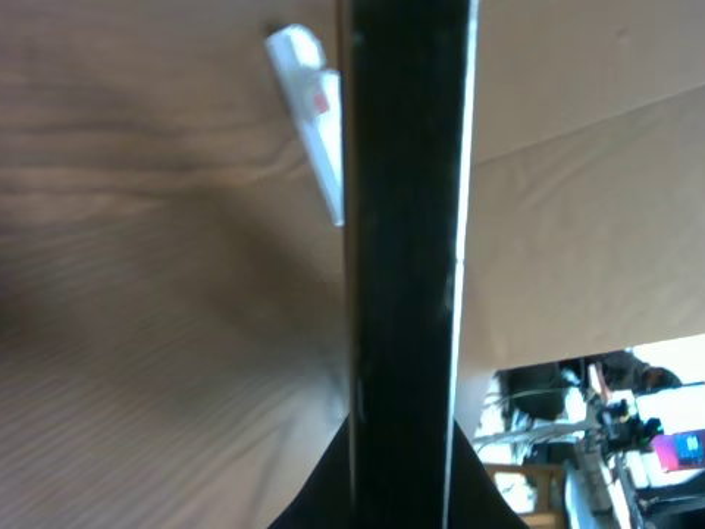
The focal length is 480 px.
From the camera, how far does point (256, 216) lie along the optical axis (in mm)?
406

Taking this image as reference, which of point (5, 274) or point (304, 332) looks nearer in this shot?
point (5, 274)

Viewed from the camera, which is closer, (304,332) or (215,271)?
(215,271)

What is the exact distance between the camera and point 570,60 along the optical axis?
0.75 meters

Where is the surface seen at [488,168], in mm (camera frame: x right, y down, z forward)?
(251, -177, 859)

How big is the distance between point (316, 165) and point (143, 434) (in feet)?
1.03

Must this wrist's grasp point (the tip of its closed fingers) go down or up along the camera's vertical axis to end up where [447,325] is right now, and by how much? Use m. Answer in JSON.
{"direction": "up", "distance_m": 0.027}

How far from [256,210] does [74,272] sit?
0.546ft

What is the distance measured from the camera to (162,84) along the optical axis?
35.1 centimetres

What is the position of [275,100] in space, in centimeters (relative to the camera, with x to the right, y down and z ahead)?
(-7.4, -16.0, 47.7)

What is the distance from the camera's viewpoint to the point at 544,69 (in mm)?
769

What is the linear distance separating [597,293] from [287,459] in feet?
2.24

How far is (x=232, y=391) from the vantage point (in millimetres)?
336

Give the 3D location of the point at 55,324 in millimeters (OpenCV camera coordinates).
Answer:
(-145, 29, 248)

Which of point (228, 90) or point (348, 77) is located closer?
point (348, 77)

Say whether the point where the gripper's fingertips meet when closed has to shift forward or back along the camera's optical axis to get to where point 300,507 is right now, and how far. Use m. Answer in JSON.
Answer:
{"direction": "back", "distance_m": 0.034}

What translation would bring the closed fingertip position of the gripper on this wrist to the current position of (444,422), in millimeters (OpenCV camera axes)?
(2, -15, -39)

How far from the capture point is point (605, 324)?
0.83m

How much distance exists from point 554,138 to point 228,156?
612mm

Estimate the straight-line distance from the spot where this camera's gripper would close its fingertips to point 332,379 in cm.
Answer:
35.4

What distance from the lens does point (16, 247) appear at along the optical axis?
243mm

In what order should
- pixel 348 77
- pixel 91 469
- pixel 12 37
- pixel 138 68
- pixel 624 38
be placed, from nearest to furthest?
pixel 348 77 → pixel 91 469 → pixel 12 37 → pixel 138 68 → pixel 624 38

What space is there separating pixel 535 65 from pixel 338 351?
0.61m

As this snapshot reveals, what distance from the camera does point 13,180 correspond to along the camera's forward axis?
0.25 metres

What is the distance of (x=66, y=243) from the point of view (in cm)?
26.4

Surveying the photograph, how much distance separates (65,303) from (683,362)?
12.541 ft

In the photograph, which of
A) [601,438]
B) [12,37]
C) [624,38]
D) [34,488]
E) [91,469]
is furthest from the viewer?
[601,438]
